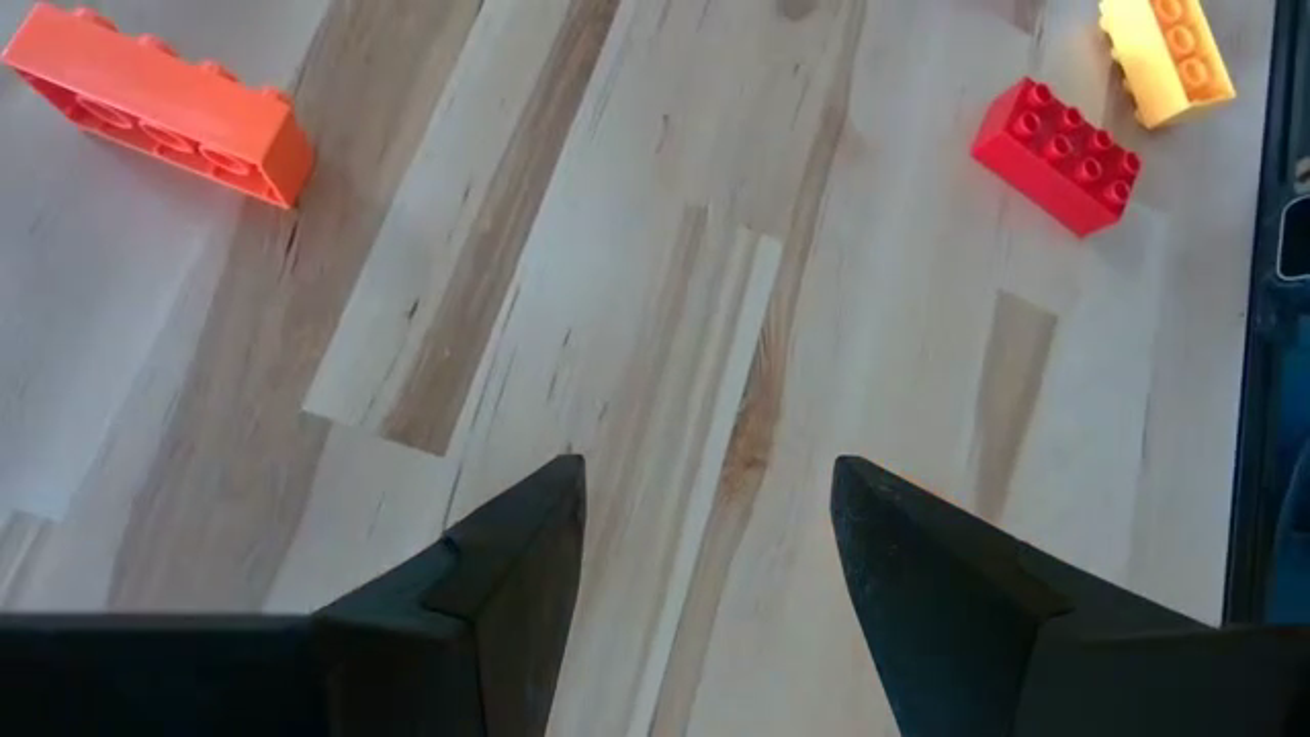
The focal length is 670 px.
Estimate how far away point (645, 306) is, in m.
0.231
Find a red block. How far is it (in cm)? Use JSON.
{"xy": [1049, 152], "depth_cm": 26.2}
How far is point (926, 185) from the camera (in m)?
0.271
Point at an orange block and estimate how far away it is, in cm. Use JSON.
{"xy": [170, 105], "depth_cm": 17.2}
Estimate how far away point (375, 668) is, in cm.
3.9
